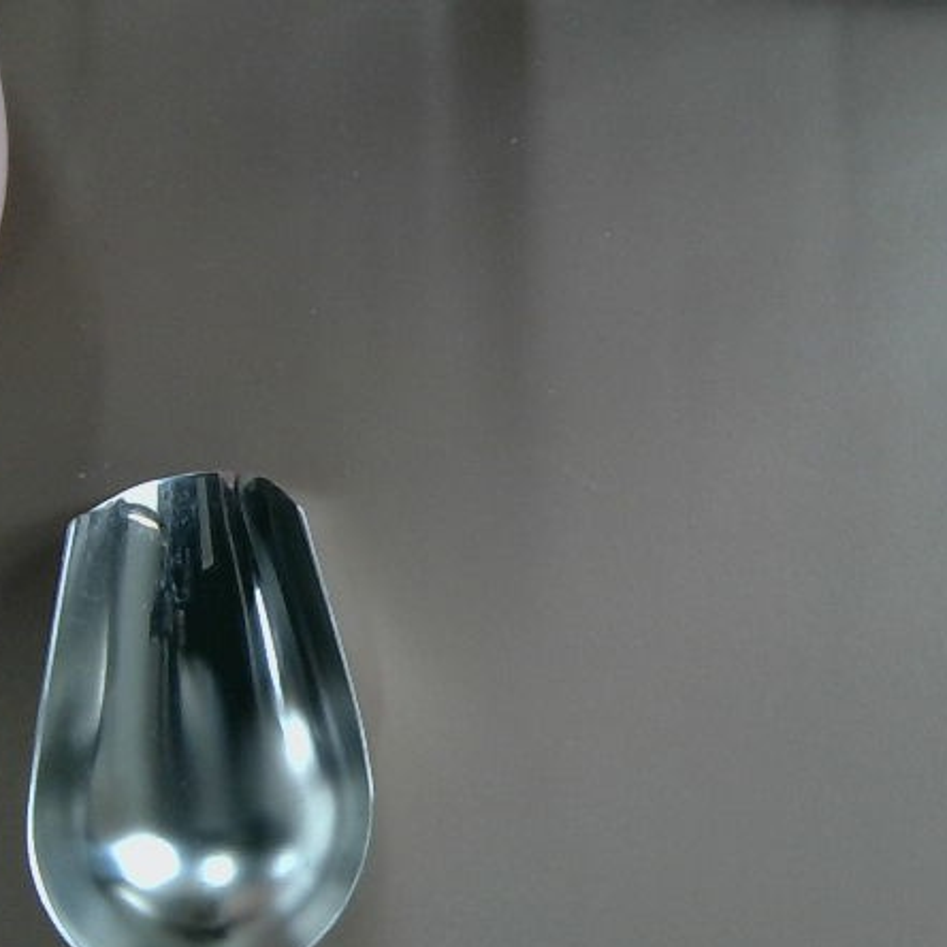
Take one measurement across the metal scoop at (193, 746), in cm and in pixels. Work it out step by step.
Real size ≈ 9.4 cm
Endpoints: (37, 729), (367, 765)
Size in pixels = sqrt((367 - 37)^2 + (765 - 729)^2) = 332 px
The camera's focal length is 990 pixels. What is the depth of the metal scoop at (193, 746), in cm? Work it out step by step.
Distance from the camera = focal length * real size / size in pixels = 990 * 9.4 / 332 = 28.0 cm
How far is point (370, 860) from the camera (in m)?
0.319
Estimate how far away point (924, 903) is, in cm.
32.6
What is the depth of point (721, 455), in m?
0.317
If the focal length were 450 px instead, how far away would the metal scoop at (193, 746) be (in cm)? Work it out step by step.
Distance from the camera = focal length * real size / size in pixels = 450 * 9.4 / 332 = 12.7 cm
